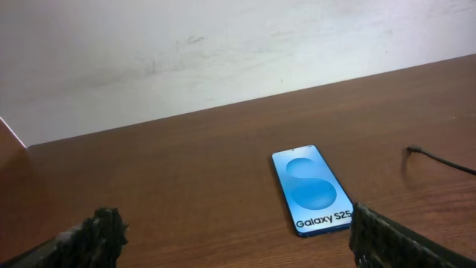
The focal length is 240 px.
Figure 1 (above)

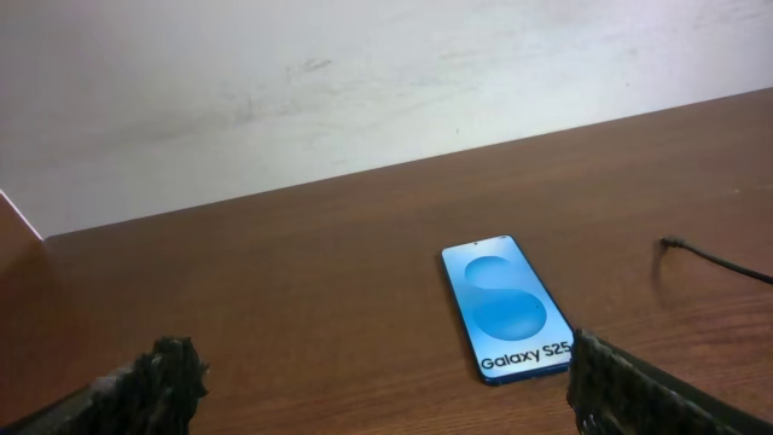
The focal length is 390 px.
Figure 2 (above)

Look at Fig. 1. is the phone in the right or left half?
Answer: right
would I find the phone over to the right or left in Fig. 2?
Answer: right
